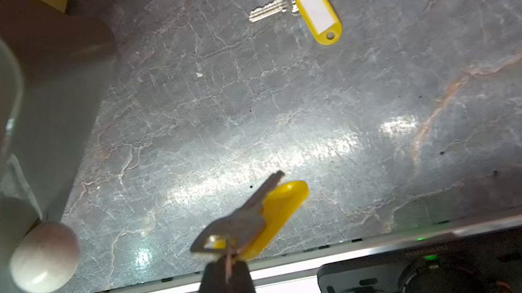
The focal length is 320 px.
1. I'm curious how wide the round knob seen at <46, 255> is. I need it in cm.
3 centimetres.
